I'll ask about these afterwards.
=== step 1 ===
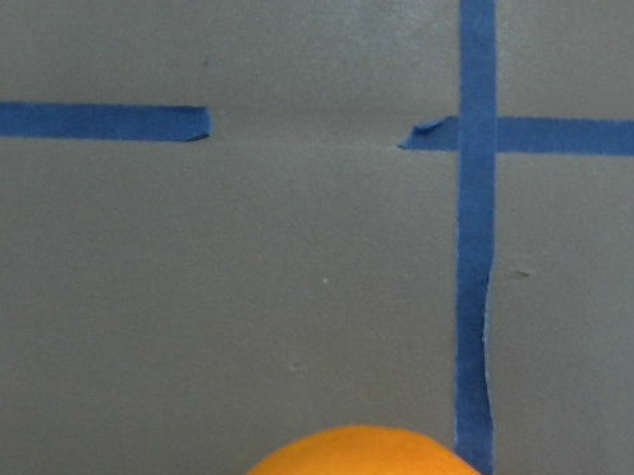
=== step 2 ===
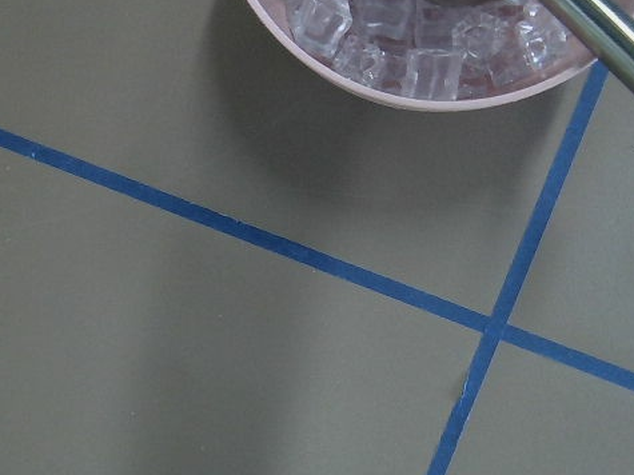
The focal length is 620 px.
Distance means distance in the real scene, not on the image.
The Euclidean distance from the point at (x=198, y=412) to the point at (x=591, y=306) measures 9.3 inches.
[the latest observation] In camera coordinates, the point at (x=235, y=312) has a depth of 14.2 inches.
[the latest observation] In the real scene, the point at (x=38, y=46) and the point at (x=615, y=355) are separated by 15.1 inches, point to point.
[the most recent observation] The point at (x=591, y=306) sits 14.0 inches from the camera.
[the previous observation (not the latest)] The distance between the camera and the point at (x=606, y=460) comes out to 6.1 inches.
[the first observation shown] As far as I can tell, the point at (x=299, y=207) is 6.6 inches from the camera.
